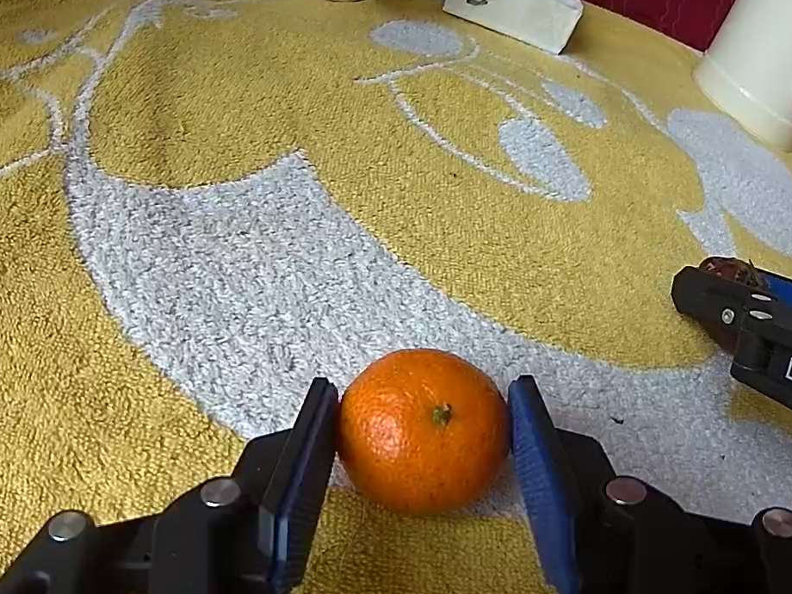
(1) Between the orange at (425, 419) and the yellow towel at (133, 194), which is at greater depth?
Solution: yellow towel
(2) Please work out how wide the orange at (425, 419) is. Answer in centimetres. Number only.
Solution: 4
